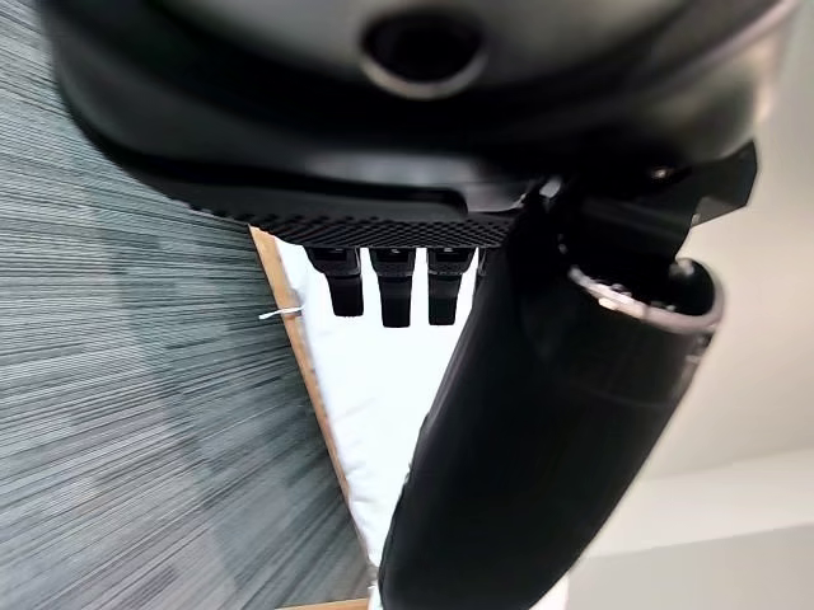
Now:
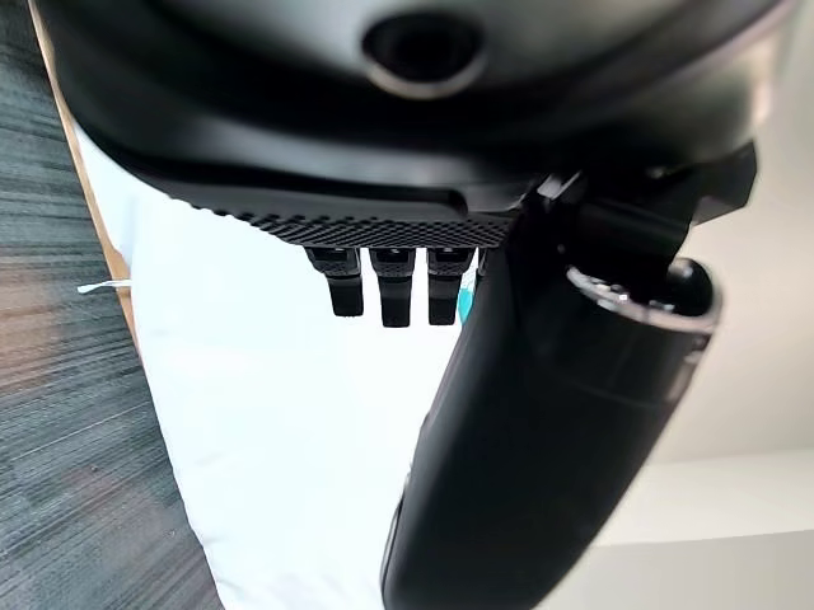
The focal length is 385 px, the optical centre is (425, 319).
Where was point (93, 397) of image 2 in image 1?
[240, 401]
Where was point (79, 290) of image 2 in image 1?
[225, 328]
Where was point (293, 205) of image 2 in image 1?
on the gripper
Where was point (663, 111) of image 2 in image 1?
on the gripper
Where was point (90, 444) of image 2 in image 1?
[241, 434]
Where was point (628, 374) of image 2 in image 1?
on the gripper
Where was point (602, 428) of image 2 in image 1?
on the gripper
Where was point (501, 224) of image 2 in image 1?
on the gripper
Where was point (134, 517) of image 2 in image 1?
[269, 491]
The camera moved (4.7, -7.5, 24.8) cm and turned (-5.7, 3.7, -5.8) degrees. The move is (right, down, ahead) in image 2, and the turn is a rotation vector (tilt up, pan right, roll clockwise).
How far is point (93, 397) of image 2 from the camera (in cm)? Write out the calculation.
Match in image 1: (240, 401)
Lens distortion: small
Corrected for the turn = (240, 401) rotated by (5.7, -3.7, 5.8) degrees = (206, 343)
Shift in x = 206 - 93 = 113 px
Pixels from centre = 206 - 425 = -219 px
Depth = (focal length · move right - pixels from centre · move ahead) / shift = (385 · 4.7 - (-219) · 24.8) / 113 = (1809.5 - (-5431.2)) / 113 = 7240.7 / 113 = 64.1 cm
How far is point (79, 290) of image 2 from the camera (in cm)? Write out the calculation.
Match in image 1: (225, 328)
Lens distortion: small
Corrected for the turn = (225, 328) rotated by (5.7, -3.7, 5.8) degrees = (193, 267)
Shift in x = 193 - 79 = 114 px
Pixels from centre = 193 - 425 = -232 px
Depth = (focal length · move right - pixels from centre · move ahead) / shift = (385 · 4.7 - (-232) · 24.8) / 114 = (1809.5 - (-5753.6)) / 114 = 7563.1 / 114 = 66.3 cm
